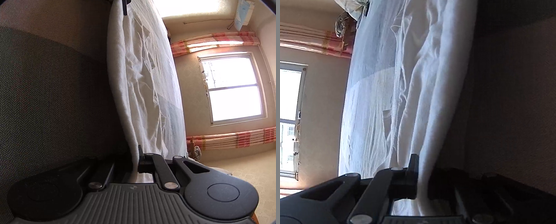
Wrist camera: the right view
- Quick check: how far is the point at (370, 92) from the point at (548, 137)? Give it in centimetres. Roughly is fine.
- Approx. 43 centimetres
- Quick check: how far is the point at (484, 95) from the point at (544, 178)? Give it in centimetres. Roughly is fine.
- Approx. 7 centimetres
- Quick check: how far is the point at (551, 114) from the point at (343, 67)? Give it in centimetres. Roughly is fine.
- Approx. 242 centimetres
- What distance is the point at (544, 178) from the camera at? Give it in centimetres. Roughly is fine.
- Approx. 9 centimetres
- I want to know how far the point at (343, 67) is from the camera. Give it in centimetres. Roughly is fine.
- Approx. 226 centimetres
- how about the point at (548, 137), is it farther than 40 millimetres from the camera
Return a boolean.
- True
